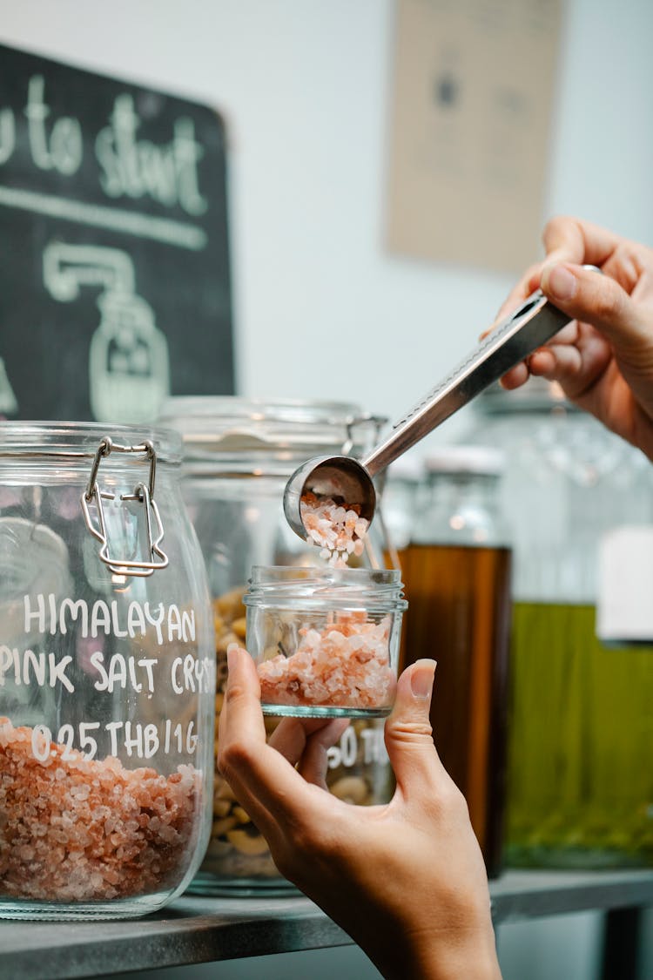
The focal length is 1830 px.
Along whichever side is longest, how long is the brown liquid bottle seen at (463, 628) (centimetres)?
20.5 centimeters
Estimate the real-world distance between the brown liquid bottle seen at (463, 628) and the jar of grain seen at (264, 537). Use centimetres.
12.1 centimeters
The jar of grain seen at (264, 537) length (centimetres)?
21.7 centimeters
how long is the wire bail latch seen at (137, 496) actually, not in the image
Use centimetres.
5.4 centimeters
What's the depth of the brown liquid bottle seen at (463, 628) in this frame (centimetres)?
87.5 centimeters
